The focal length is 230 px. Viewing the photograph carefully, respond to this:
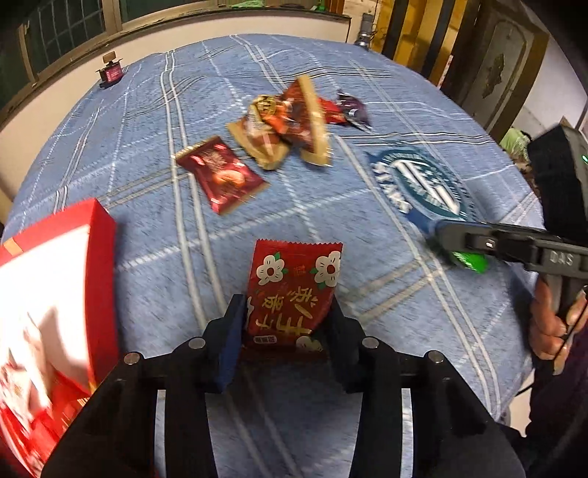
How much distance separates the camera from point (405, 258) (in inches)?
5.91

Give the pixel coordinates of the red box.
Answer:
(55,279)

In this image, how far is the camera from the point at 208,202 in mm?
162

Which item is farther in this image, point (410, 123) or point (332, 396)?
point (410, 123)

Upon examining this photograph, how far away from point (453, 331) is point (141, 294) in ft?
0.72

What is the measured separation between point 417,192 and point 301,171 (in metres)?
0.11

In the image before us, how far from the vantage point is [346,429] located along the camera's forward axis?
0.09 m

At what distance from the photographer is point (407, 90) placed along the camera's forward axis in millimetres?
286

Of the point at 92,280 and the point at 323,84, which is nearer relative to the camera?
the point at 92,280

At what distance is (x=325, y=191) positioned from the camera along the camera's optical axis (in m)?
0.17

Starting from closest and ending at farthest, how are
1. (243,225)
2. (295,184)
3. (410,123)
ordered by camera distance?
(243,225)
(295,184)
(410,123)

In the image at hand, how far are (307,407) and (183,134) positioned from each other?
259 mm

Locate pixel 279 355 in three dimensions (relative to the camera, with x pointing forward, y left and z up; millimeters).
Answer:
(114, 2, -62)

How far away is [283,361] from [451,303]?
13.0 centimetres

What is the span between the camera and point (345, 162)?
0.638ft

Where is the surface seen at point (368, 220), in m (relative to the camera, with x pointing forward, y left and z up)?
(0.164, -0.065, 0.016)

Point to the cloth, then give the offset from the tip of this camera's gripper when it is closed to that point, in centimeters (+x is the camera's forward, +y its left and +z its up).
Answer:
(147, 129), offset (7.9, 16.0, 16.8)

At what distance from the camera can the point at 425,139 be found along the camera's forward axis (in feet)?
0.79

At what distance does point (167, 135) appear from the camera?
0.669 ft
